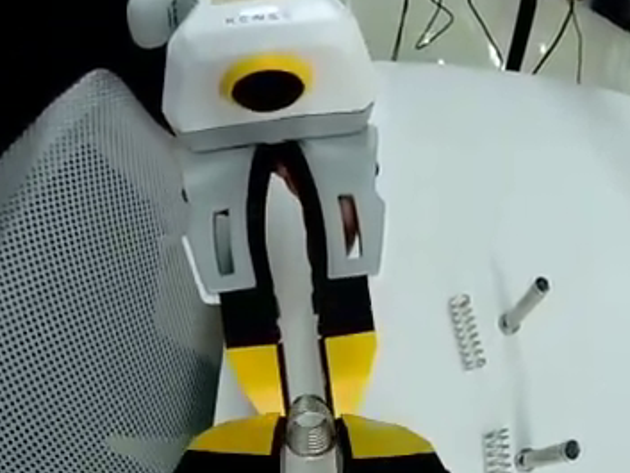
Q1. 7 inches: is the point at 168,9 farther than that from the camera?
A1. No.

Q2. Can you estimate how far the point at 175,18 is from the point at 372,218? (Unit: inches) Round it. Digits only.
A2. 4

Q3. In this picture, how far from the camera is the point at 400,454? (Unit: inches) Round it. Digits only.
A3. 3

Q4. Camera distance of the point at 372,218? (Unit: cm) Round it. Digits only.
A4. 15

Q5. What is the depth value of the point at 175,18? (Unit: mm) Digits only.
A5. 105

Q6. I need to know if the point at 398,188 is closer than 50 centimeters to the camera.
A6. Yes.

